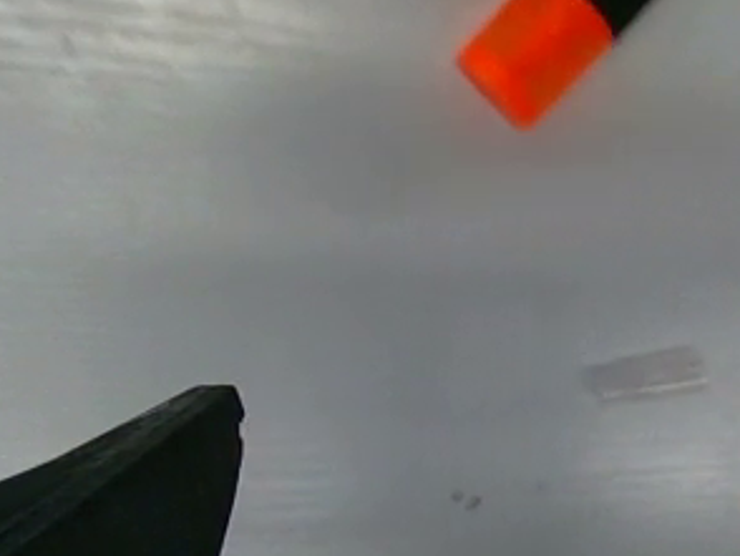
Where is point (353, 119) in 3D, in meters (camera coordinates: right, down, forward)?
(-0.003, -0.040, 0.254)

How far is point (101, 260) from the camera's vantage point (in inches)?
10.04

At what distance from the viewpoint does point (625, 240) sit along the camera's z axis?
0.872 feet

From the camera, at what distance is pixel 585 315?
269 mm

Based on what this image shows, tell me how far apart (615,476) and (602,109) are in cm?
10.5

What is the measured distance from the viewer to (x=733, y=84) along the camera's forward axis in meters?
0.26

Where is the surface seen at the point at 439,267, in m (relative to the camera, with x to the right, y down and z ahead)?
(0.019, -0.003, 0.263)

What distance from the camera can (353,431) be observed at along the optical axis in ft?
0.88

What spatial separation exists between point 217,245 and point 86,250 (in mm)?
31

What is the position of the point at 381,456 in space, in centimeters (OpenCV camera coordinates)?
(0.4, 4.9, 27.0)

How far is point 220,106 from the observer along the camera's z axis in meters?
0.25

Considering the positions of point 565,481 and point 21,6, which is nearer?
point 21,6

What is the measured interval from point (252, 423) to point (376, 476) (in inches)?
1.42

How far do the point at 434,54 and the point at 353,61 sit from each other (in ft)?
0.07

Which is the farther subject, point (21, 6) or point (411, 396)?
point (411, 396)

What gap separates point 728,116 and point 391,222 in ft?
0.32

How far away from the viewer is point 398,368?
0.874 ft

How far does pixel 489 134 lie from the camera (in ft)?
0.85

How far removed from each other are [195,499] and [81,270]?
0.13m

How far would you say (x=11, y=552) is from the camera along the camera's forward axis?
0.09m

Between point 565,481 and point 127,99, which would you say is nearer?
point 127,99
